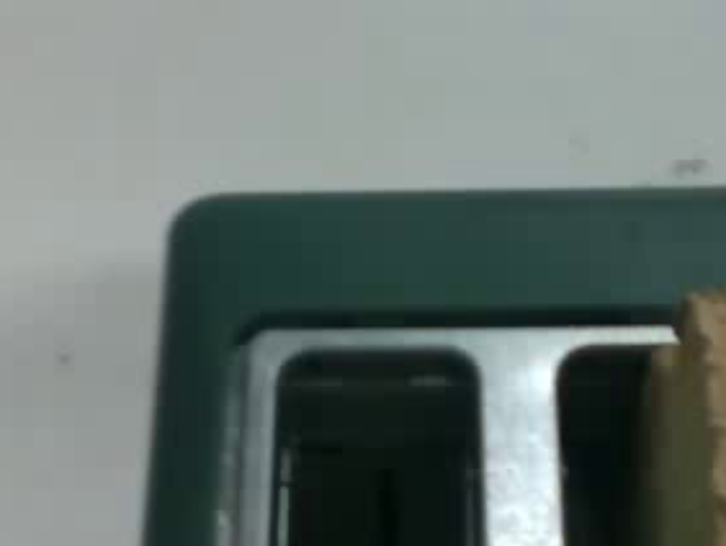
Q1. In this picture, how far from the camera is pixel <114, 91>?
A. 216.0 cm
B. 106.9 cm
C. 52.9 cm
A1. C

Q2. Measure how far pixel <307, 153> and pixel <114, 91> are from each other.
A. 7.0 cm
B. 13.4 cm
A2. A

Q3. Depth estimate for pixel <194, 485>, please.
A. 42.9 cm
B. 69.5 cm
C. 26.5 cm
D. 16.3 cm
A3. C

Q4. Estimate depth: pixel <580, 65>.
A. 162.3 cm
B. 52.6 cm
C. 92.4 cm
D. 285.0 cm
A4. B

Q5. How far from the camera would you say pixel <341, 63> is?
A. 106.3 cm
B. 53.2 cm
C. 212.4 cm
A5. B

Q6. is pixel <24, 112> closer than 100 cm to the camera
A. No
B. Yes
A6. B

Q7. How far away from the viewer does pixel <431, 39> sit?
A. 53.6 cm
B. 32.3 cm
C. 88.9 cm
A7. A

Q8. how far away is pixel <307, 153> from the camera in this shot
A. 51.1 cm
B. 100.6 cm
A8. A

